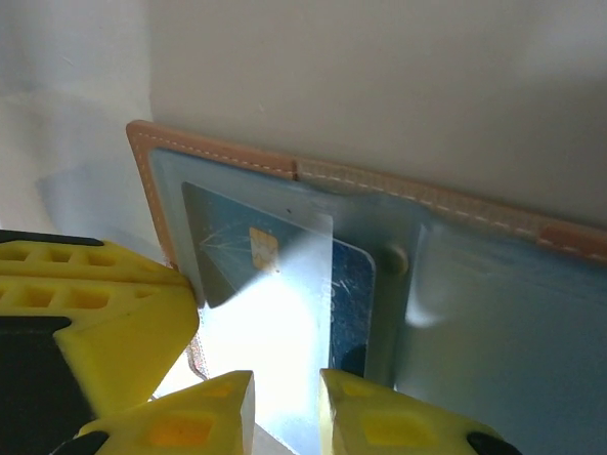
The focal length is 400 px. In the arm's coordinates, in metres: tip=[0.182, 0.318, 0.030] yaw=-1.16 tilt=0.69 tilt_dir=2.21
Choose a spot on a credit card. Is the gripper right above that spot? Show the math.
Credit card: at (353, 282)
Going straight down, the gripper lands at: (312, 362)
Offset right in the picture ≈ 0.008 m
Offset up in the picture ≈ 0.030 m
Picture right, in the arm's axes = (cos(yaw), sin(yaw)) = (cos(-1.16), sin(-1.16)) = (0.399, -0.917)
Picture up, in the arm's axes = (-sin(yaw), cos(yaw)) = (0.917, 0.399)
Move = offset right · picture right + offset up · picture up = 0.008 · (0.399, -0.917) + 0.030 · (0.917, 0.399) = (0.031, 0.005) m
Goal = tip + move = (0.182, 0.318) + (0.031, 0.005) = (0.213, 0.323) m
Distance to move = √(0.031² + 0.005²) = 0.031 m
Lined up (within 0.02 m)? 0.031 ≥ 0.02, so no
